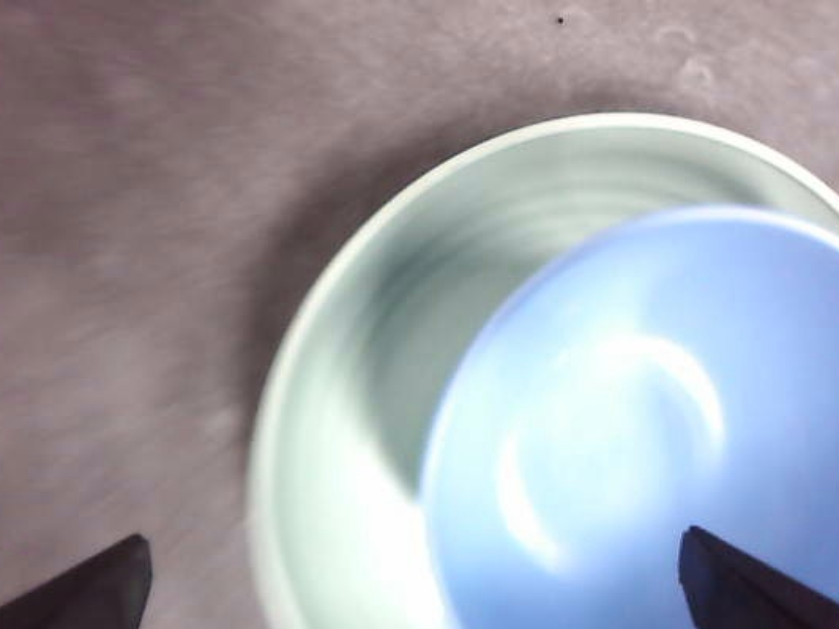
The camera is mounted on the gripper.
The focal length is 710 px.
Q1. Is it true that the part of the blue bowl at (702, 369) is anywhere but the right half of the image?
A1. No

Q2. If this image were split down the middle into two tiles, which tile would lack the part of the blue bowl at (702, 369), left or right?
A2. Left

